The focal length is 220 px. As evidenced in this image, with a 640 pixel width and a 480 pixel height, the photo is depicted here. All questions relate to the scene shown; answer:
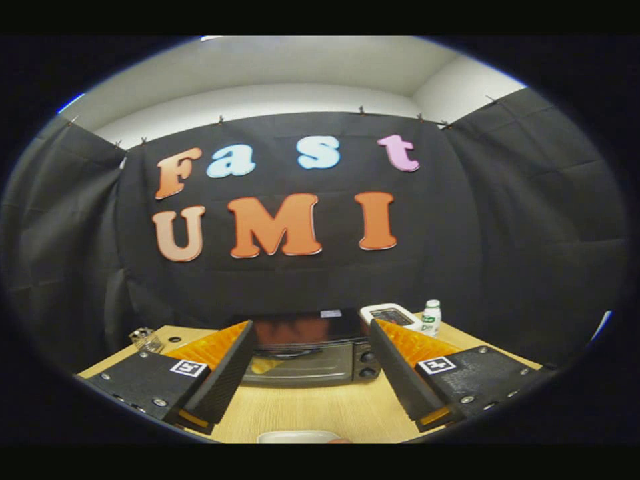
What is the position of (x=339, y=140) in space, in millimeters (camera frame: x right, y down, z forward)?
(88, -513, 880)

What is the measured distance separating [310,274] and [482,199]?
0.928 metres

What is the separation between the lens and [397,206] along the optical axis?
0.879 meters

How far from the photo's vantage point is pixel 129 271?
0.771m

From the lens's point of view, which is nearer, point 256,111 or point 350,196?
point 350,196

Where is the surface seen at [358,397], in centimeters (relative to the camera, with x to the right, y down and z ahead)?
(9.2, 40.6, 36.2)

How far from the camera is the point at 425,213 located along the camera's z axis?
2.909 feet

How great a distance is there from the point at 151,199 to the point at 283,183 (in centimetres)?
68.7

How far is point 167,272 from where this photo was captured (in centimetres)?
81.6

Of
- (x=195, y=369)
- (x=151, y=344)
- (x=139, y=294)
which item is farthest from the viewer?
(x=139, y=294)

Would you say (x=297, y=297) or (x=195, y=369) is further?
(x=297, y=297)

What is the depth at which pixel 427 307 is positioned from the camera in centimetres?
54.5

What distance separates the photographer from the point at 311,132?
87.9 centimetres

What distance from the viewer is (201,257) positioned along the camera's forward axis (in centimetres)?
82.8

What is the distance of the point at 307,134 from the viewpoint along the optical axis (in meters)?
0.877

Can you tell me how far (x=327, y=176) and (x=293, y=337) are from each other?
71.1cm

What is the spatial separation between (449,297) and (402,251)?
0.367m

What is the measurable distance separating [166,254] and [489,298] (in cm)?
156.7

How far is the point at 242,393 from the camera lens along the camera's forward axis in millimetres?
370

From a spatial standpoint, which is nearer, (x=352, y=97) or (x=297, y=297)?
(x=297, y=297)

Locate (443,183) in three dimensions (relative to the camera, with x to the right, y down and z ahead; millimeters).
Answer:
(590, -315, 893)

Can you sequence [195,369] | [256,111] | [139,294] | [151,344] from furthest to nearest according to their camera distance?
[256,111], [139,294], [151,344], [195,369]

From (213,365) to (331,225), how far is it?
2.613 feet
